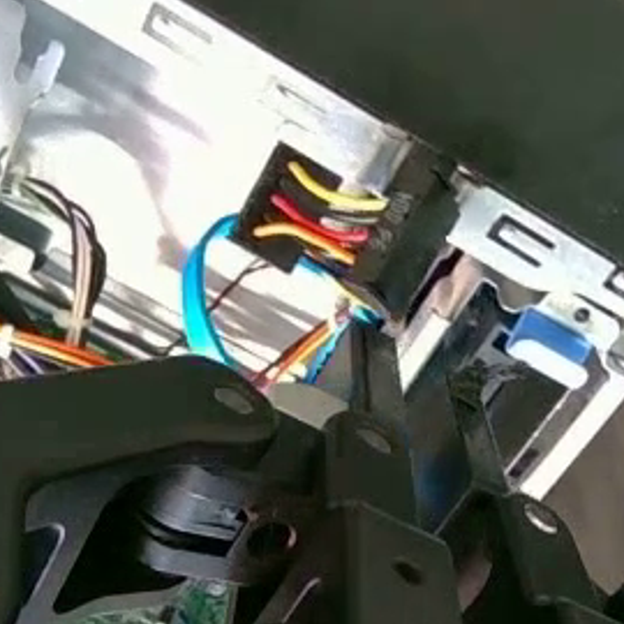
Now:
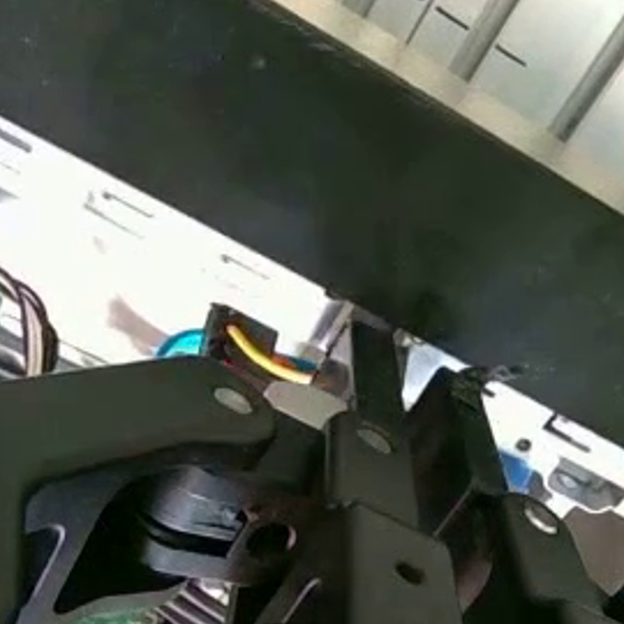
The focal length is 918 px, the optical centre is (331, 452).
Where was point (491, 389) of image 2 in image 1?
[551, 242]
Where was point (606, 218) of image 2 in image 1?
out of view
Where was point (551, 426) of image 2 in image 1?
[611, 283]
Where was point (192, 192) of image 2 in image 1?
[253, 10]
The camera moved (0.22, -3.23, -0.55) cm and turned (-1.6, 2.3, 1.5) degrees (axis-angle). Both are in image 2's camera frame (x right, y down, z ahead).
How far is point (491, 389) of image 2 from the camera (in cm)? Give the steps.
Same point in image 1: (551, 242)
Lens distortion: small
Without the rotation = (551, 242) rotated by (1.6, -2.3, -1.5) degrees = (508, 212)
Shift in y = 212 - 389 = -177 px
Pixels from centre = 212 - 452 = -240 px
Depth = (focal length · move down - pixels from centre · move ahead) / shift = (918 · (-3.23) - (-240) · (-0.55)) / (-177) = (-2965.14 - 132) / (-177) = -3097.14 / (-177) = 17.5 cm
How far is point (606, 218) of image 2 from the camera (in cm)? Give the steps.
Same point in image 1: out of view, so can't triangulate
Estimated depth ≈ 15.0 cm
